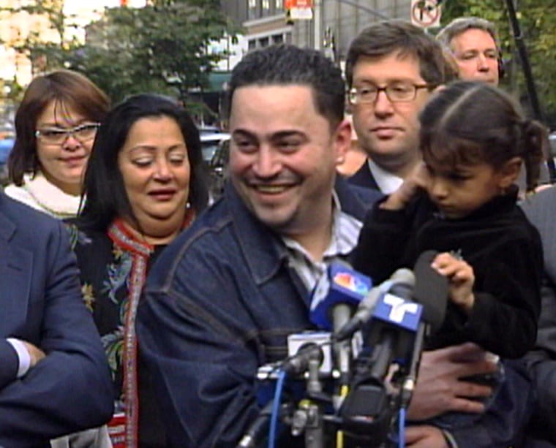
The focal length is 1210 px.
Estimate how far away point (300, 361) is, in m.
2.250
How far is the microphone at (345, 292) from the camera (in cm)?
234.4
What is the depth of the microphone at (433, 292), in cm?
231.4
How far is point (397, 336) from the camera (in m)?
2.205
